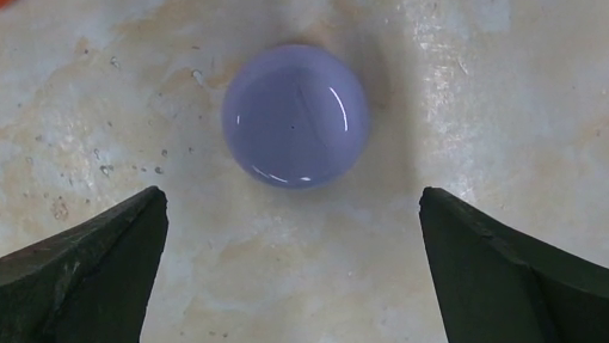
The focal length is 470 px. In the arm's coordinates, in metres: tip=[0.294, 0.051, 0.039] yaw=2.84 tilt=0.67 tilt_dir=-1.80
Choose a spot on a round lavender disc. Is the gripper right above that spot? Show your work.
Round lavender disc: pixel (296, 111)
Going straight down, the gripper lands at: (297, 189)
Gap right in the image ≈ 0.000 m
Gap up in the image ≈ 0.027 m
Image right, in the arm's axes = (cos(yaw), sin(yaw)) = (cos(2.84), sin(2.84)) = (-0.955, 0.297)
Image up, in the arm's axes = (-sin(yaw), cos(yaw)) = (-0.297, -0.955)
Move = gap right × image right + gap up × image up = 0.000 × (-0.955, 0.297) + 0.027 × (-0.297, -0.955) = (-0.008, -0.026) m
Goal = tip + move = (0.294, 0.051) + (-0.008, -0.026) = (0.286, 0.025) m
Length of the move = √((-0.008)² + (-0.026)²) = 0.027 m
Lined up (within 0.02 m)? 0.027 ≥ 0.02, so no
